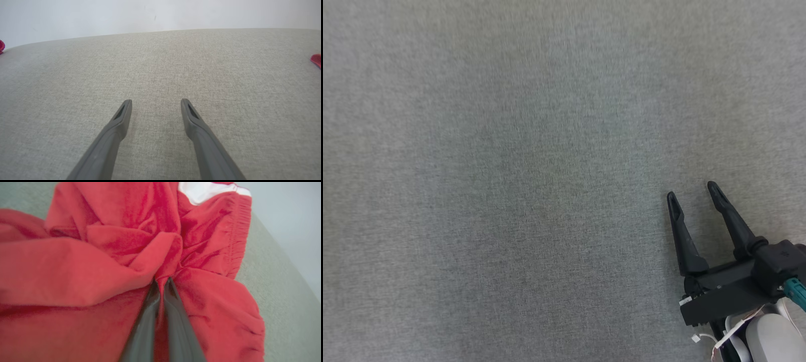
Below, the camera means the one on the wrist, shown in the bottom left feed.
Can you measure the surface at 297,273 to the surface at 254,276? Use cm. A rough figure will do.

Around 16 cm, point to point.

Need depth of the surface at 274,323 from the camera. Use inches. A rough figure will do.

Depth: 6 in.

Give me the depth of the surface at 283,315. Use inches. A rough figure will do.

Depth: 7 in.

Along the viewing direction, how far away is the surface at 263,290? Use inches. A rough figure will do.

6 in, roughly.

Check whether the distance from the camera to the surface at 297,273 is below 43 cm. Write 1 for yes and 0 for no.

1

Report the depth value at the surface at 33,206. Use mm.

Estimated at 84 mm.

